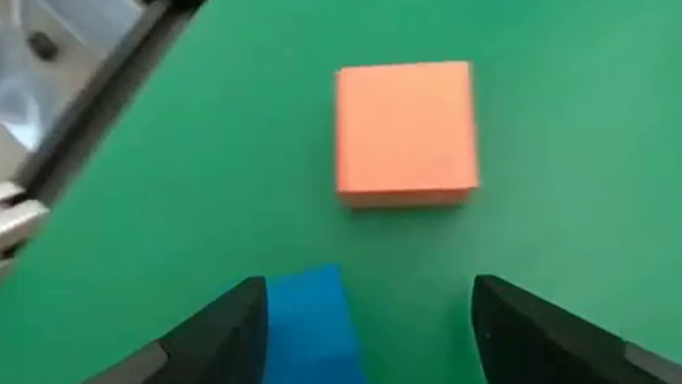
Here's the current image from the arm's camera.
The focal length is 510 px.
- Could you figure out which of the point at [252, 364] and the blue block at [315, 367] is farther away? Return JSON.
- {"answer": "blue block at [315, 367]"}
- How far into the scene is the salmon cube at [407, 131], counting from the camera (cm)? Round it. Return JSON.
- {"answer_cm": 12}
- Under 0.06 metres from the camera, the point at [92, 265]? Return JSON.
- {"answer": false}
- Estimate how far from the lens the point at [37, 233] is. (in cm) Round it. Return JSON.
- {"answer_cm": 14}
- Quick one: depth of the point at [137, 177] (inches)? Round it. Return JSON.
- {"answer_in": 6}
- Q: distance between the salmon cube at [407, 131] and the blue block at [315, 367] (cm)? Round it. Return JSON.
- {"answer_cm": 6}
